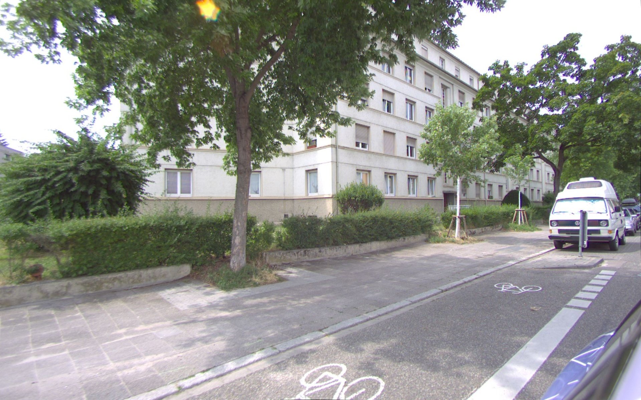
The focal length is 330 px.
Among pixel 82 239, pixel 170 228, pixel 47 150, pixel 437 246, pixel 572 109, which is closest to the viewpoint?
pixel 82 239

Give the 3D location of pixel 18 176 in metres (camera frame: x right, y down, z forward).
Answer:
(-8.01, -0.51, 8.91)

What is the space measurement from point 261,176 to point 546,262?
17135mm

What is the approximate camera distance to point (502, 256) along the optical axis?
10.0 m

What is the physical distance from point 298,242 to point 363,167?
14.1 meters

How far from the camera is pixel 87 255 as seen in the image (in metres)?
6.01

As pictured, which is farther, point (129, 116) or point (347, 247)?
point (347, 247)

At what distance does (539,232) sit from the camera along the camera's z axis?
18.0 m

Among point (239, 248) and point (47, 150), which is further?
point (47, 150)

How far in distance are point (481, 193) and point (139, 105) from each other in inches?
1469

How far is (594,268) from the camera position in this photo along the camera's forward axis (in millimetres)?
7805

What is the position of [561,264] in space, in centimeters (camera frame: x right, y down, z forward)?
(606, 163, 819)

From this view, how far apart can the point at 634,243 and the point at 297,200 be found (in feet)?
55.8

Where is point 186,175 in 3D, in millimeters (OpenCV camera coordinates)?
(-8263, -1285, 21085)

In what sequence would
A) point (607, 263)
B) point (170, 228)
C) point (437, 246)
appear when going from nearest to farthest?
point (170, 228) → point (607, 263) → point (437, 246)

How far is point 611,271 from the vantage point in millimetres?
7469

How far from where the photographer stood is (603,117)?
21.3m

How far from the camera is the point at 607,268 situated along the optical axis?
767 centimetres

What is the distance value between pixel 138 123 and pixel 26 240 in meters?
3.08

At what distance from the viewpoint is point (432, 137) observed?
15.9 metres

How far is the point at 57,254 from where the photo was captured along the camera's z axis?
5806mm

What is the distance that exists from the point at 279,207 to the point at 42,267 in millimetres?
16729

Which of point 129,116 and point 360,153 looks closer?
point 129,116
